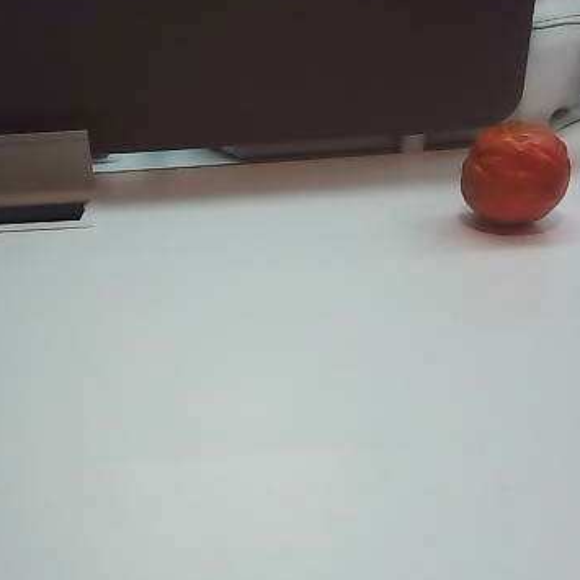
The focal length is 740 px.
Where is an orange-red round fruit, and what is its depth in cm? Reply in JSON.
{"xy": [515, 169], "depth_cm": 54.1}
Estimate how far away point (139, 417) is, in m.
0.395
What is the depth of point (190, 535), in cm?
31.8
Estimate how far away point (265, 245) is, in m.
0.584
